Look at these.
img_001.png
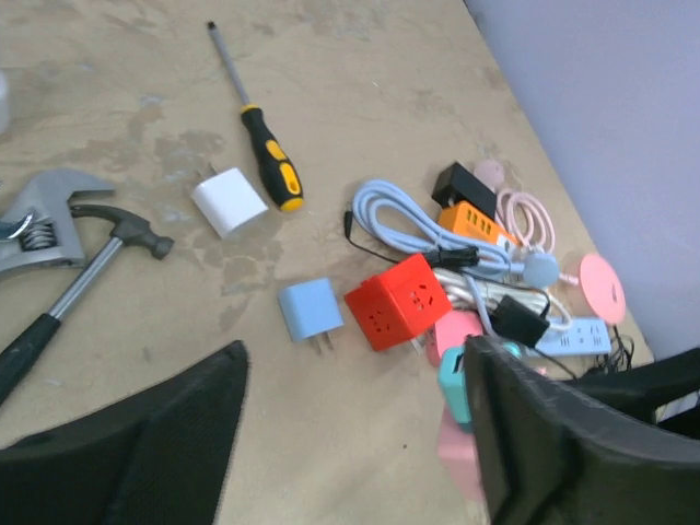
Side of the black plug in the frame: right.
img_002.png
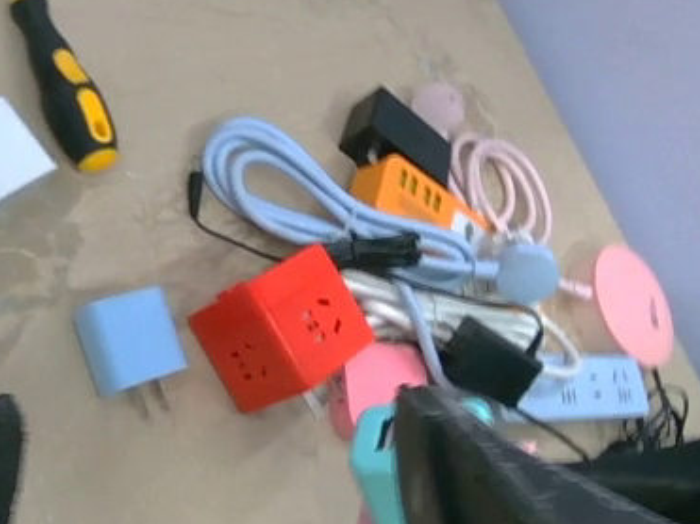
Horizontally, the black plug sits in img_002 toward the right.
